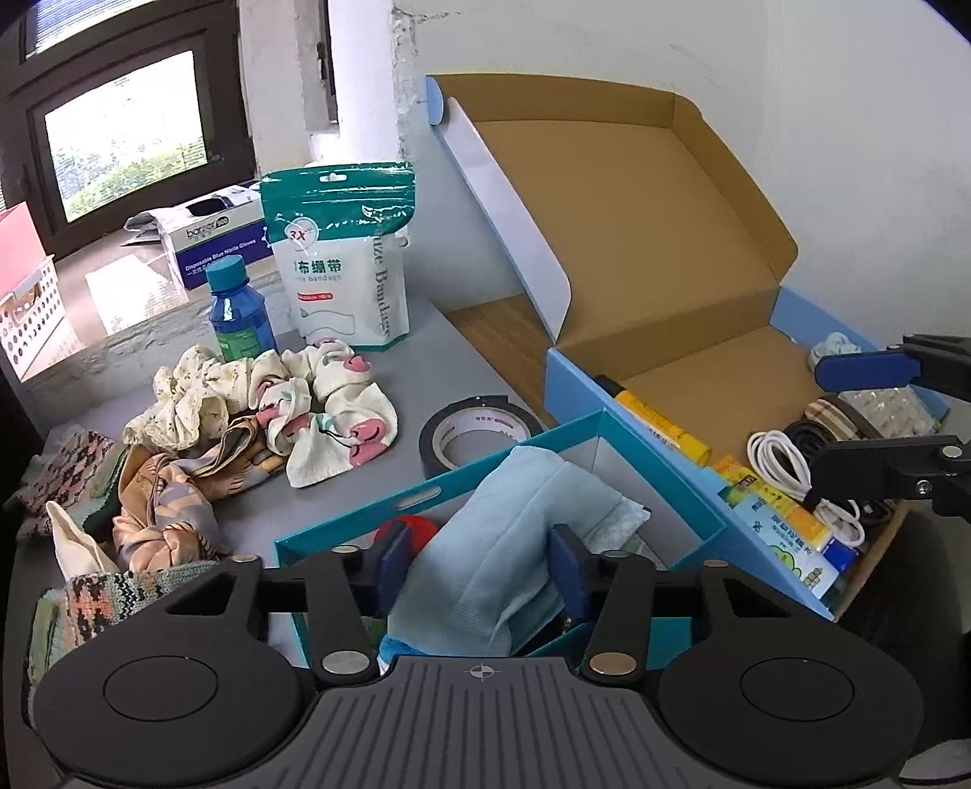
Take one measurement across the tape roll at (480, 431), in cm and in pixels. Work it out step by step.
Real span ≈ 6.5 cm
Edges: (419, 449), (522, 408)
Span in pixels = √((522 - 419)² + (449 - 408)²) = 111 px
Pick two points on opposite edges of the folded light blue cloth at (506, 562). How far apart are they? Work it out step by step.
Real span ≈ 4.8 cm
Edges: (455, 513), (557, 611)
Span in pixels = √((557 - 455)² + (611 - 513)²) = 141 px
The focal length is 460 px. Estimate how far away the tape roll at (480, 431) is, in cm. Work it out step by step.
Depth = focal length × real span / span in pixels = 460 × 6.5 / 111 = 26.9 cm
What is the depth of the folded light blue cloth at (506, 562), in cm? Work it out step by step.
Depth = focal length × real span / span in pixels = 460 × 4.8 / 141 = 15.7 cm
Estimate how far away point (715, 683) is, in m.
0.051
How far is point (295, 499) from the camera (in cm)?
23.7
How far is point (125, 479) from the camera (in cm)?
20.4
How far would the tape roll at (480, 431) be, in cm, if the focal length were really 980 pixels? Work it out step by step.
Depth = focal length × real span / span in pixels = 980 × 6.5 / 111 = 57.4 cm
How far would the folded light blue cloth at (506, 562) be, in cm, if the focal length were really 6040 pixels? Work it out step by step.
Depth = focal length × real span / span in pixels = 6040 × 4.8 / 141 = 205.6 cm
